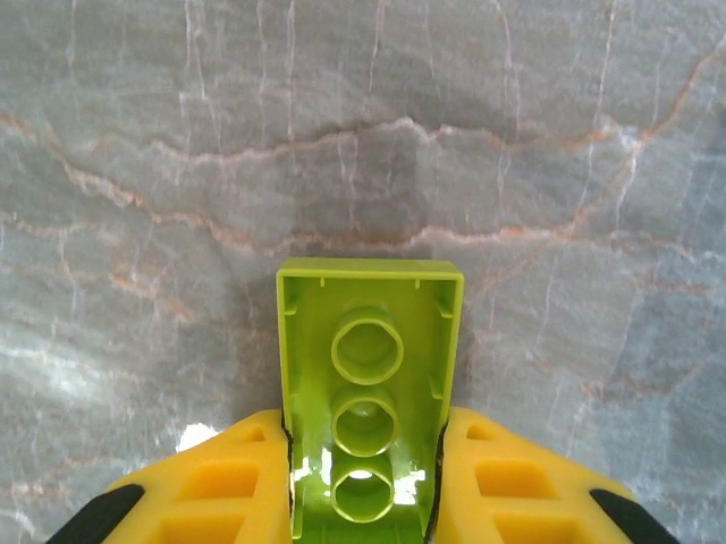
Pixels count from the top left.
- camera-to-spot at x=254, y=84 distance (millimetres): 85
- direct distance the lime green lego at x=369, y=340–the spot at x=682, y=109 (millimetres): 78
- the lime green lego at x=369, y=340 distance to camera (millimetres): 85
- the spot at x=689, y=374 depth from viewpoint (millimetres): 101
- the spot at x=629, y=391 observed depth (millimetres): 101
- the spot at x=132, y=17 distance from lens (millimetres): 82
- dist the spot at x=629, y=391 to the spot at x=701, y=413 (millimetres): 19
